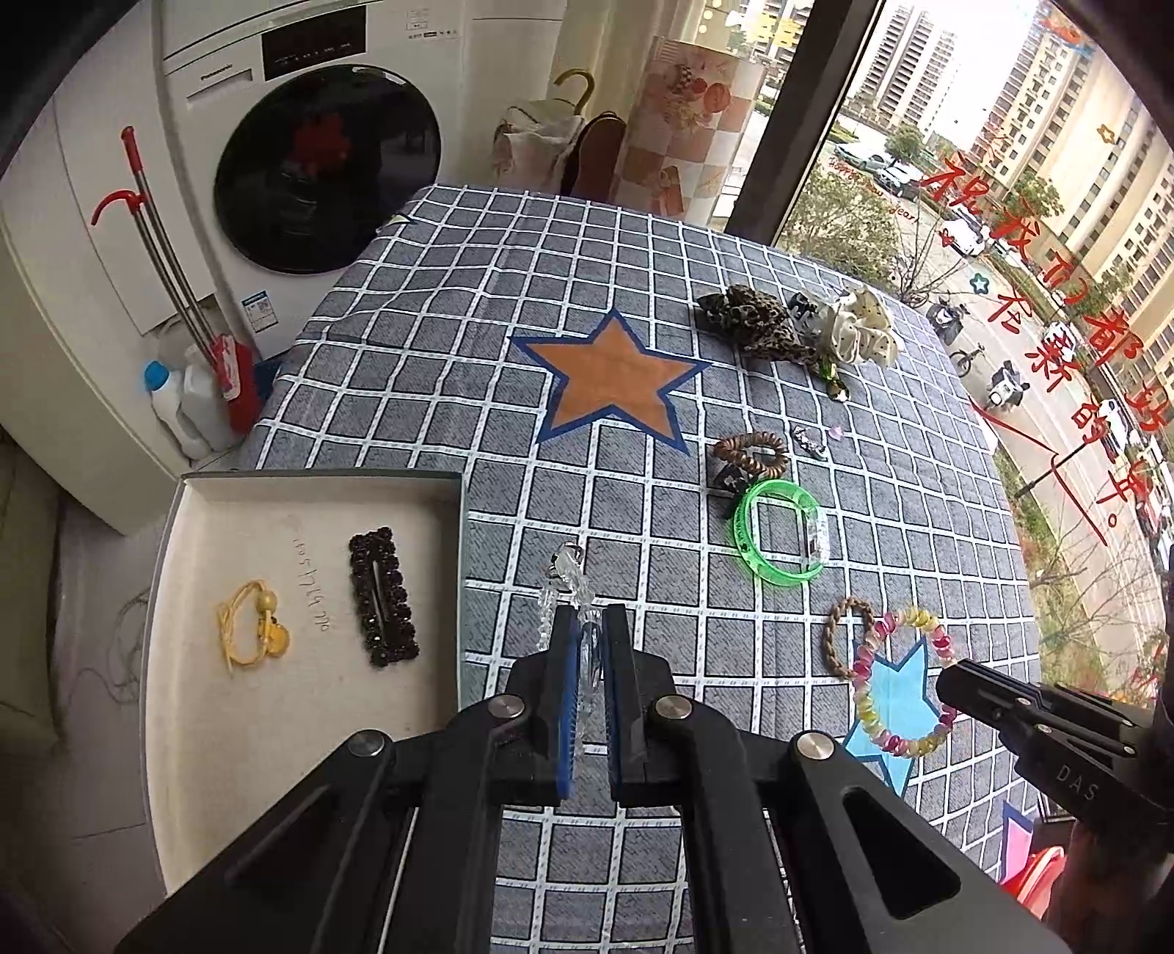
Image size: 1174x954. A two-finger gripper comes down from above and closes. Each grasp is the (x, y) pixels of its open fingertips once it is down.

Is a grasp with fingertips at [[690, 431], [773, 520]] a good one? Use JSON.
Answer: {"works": true}

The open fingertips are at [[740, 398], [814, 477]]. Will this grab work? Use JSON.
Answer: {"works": false, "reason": "misses"}

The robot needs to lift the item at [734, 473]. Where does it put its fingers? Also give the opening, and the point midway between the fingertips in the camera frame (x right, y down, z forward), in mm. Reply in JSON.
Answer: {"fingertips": [[720, 513], [815, 495]], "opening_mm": 90, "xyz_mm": [129, 2, 309]}

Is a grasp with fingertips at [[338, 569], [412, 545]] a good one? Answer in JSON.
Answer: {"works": true}

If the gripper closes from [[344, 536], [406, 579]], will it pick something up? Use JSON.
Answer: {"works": false, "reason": "slips"}

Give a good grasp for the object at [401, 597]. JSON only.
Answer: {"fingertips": [[347, 603], [420, 586]]}

